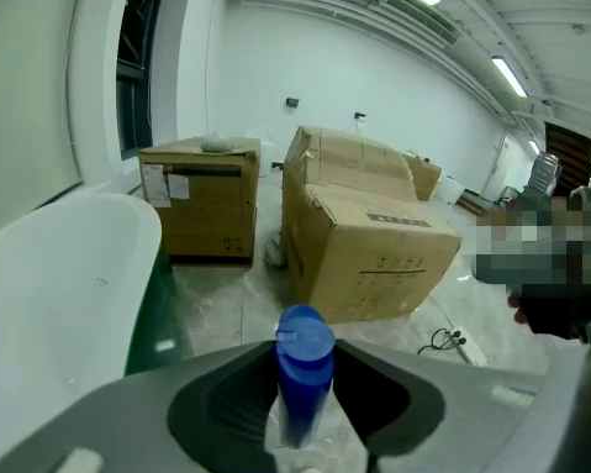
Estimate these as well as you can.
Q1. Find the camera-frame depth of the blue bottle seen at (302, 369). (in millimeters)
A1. About 76 mm.

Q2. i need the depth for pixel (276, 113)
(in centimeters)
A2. About 252.7 cm.

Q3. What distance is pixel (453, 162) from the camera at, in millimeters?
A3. About 3362 mm.

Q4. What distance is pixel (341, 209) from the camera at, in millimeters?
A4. About 508 mm.

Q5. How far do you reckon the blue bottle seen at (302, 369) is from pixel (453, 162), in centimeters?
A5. About 513.3 cm.

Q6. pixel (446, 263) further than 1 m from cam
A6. No.

